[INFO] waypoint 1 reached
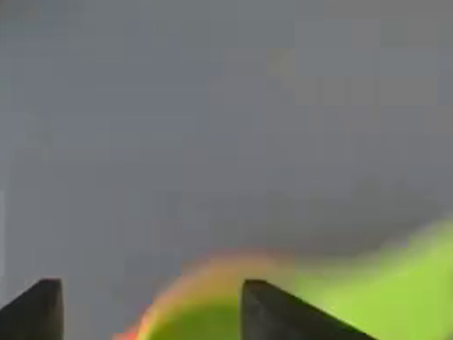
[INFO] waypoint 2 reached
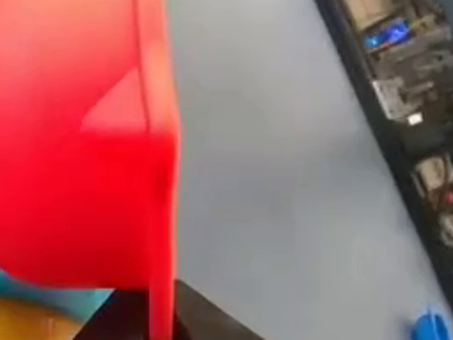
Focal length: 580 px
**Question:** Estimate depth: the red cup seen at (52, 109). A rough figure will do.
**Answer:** 75 millimeters

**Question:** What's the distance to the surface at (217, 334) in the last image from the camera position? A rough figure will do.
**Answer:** 81 millimeters

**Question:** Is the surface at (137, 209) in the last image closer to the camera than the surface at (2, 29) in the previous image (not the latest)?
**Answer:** yes

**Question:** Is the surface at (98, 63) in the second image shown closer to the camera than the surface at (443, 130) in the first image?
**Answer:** yes

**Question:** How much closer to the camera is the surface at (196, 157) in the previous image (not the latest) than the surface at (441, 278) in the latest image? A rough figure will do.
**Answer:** 458 millimeters

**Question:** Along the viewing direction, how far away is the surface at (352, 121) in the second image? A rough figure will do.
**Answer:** 665 millimeters

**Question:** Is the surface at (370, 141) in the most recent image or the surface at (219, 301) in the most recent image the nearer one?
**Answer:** the surface at (219, 301) in the most recent image

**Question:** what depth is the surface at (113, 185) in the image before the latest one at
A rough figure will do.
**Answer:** 261 millimeters

